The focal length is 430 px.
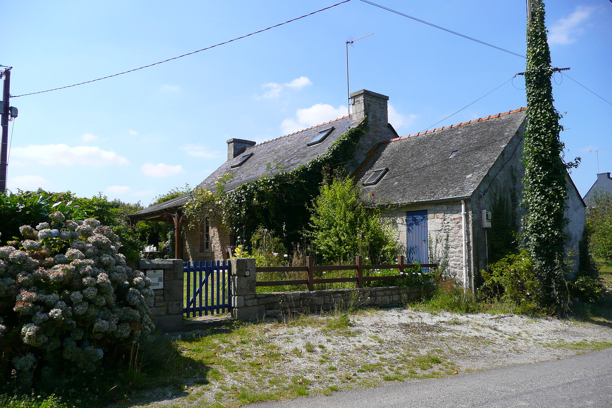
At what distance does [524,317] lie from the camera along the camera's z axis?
30.3 feet

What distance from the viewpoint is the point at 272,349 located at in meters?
6.13

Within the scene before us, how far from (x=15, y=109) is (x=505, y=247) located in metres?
14.7

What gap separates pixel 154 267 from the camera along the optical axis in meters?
6.96

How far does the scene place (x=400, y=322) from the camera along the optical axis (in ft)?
26.8

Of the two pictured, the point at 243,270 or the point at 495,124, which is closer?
the point at 243,270

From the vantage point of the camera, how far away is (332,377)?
16.8 ft

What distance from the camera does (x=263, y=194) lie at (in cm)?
1348

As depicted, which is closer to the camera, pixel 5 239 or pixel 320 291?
pixel 5 239

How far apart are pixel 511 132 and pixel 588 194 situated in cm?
3176

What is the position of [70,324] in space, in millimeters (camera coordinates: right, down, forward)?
(-2443, 1248, 4426)

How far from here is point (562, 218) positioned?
31.4ft

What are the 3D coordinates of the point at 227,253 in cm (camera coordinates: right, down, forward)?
(-258, 161, 1396)

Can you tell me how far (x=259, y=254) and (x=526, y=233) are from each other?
6.53m

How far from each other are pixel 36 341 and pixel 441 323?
6.75 metres

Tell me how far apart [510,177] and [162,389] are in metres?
11.1

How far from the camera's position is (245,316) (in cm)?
785

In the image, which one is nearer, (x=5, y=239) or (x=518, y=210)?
(x=5, y=239)

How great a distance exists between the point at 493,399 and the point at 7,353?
496cm

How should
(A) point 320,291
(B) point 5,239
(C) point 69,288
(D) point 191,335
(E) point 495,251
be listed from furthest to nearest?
(E) point 495,251, (A) point 320,291, (D) point 191,335, (B) point 5,239, (C) point 69,288

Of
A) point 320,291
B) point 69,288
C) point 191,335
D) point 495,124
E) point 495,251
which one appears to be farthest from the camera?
point 495,124

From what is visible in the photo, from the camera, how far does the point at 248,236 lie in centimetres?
1334

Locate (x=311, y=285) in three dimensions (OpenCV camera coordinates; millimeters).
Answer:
(117, 1705, 8984)
